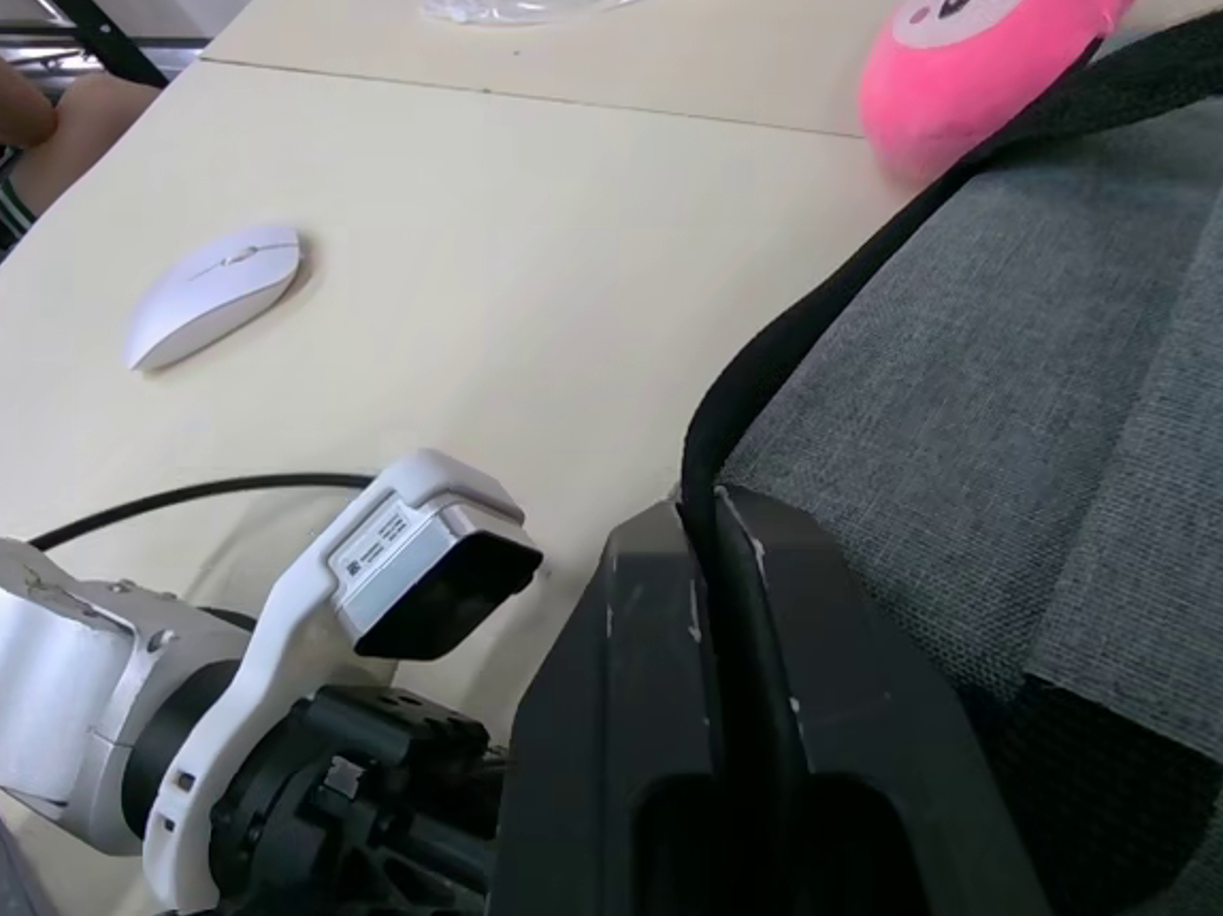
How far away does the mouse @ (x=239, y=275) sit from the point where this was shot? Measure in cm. 41.2 centimeters
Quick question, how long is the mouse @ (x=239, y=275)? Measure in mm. 103 millimeters
